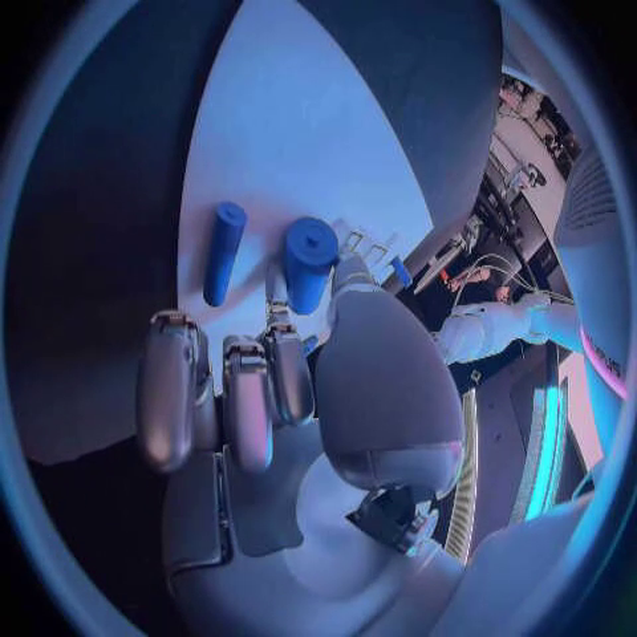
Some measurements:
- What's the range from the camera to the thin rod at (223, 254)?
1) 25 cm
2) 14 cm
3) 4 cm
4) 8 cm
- 4
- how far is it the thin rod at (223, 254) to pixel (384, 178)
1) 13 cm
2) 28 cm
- 1
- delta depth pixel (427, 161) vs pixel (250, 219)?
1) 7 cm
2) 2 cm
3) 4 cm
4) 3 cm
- 3
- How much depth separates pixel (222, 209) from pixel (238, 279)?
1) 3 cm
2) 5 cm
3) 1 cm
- 2
